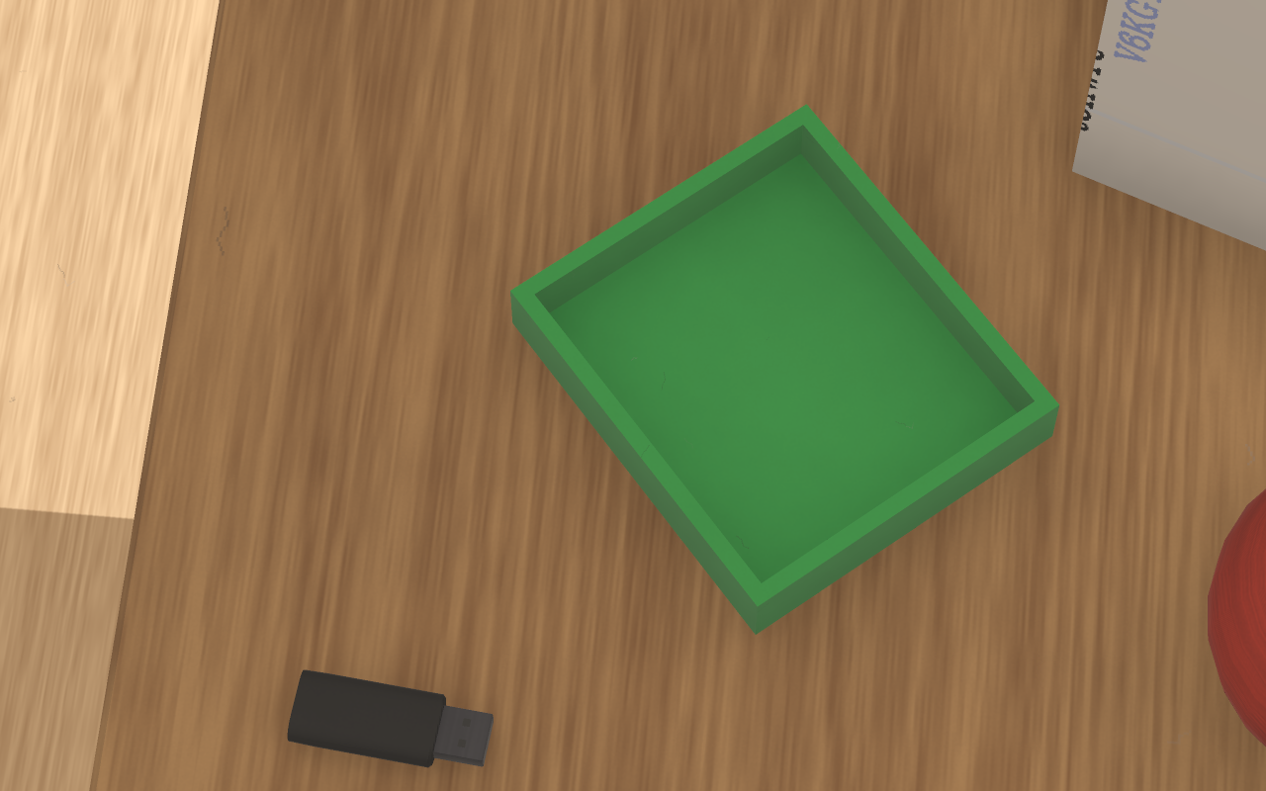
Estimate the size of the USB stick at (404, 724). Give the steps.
True size ≈ 4.7 cm
Endpoints: (294, 705), (488, 740)
Apparent size = √((488 − 294)² + (740 − 705)²) = 197 px
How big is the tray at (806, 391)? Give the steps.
True size ≈ 10.5 cm
Endpoints: (656, 198), (913, 528)
Apparent size = √((913 − 656)² + (528 − 198)²) = 418 px
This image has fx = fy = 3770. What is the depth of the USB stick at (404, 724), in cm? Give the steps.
Depth = focal length × true size / apparent size = 3770 × 4.7 / 197 = 89.9 cm
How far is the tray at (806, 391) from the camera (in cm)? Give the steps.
Depth = focal length × true size / apparent size = 3770 × 10.5 / 418 = 94.7 cm
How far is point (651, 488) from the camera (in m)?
0.912
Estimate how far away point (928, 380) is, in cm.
92.9
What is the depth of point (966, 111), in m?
0.965
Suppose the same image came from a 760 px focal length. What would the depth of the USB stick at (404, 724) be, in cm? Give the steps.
Depth = focal length × true size / apparent size = 760 × 4.7 / 197 = 18.1 cm
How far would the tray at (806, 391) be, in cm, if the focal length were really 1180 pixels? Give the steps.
Depth = focal length × true size / apparent size = 1180 × 10.5 / 418 = 29.6 cm
